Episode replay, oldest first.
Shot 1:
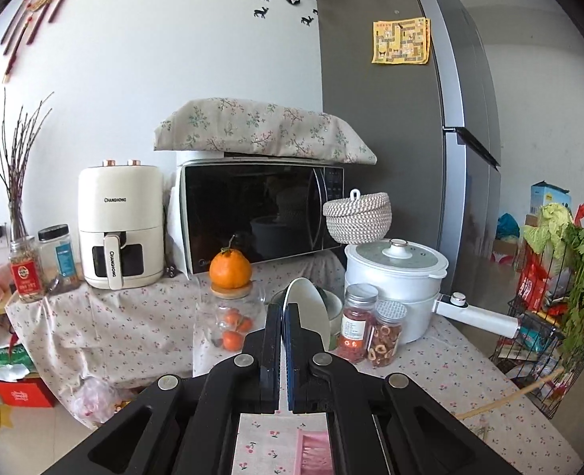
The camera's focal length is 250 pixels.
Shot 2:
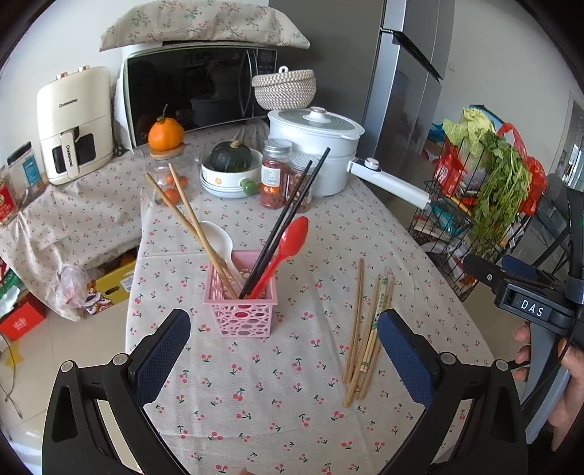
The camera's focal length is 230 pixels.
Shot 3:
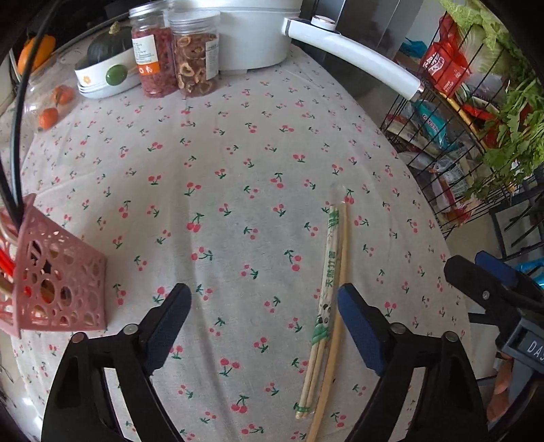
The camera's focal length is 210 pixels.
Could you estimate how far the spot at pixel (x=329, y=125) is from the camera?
It's 24.2cm away.

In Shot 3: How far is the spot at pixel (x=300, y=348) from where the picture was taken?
Close to 14.2cm.

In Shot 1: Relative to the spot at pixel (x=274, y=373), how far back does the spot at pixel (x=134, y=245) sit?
by 40.4cm

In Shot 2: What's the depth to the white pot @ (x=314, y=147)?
Roughly 43.3cm.

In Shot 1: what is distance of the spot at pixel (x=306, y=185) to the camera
Its depth is about 64.4cm.

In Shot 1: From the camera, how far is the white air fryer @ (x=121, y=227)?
Maybe 44.8cm.

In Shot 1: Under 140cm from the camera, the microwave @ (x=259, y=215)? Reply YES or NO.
YES

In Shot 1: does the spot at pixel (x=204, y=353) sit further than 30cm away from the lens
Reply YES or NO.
YES

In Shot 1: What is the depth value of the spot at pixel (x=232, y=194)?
Maybe 53.5cm.

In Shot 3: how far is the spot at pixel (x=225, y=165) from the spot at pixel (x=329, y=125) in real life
About 15.2cm.

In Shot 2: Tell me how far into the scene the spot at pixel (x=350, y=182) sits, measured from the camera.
62.6cm.

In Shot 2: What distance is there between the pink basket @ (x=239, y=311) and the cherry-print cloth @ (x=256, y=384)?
It comes to 10.4cm.

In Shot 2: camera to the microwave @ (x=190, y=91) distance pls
Roughly 44.5cm from the viewpoint.

